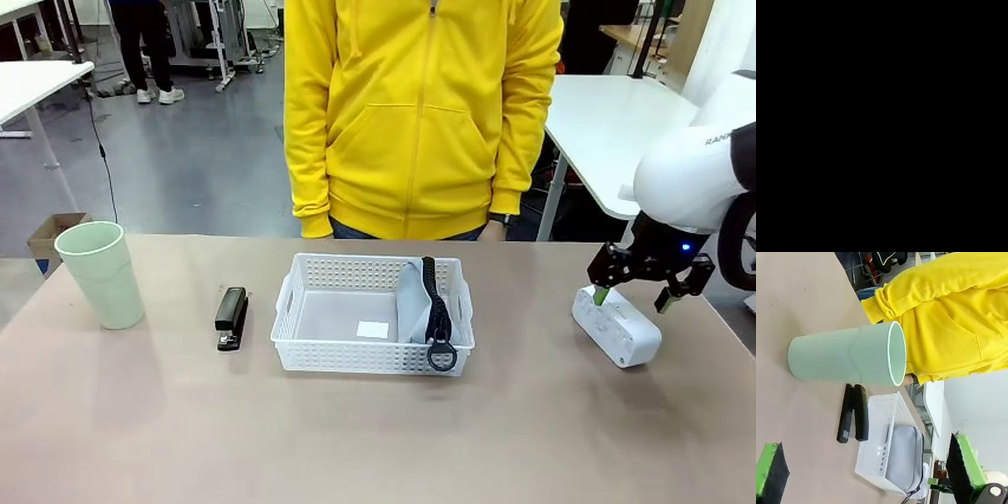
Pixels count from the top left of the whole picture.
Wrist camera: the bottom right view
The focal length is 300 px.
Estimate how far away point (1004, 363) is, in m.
0.92
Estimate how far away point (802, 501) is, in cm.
45.6
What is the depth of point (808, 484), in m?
0.47
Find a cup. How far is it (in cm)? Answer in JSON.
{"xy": [844, 353], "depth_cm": 39.3}
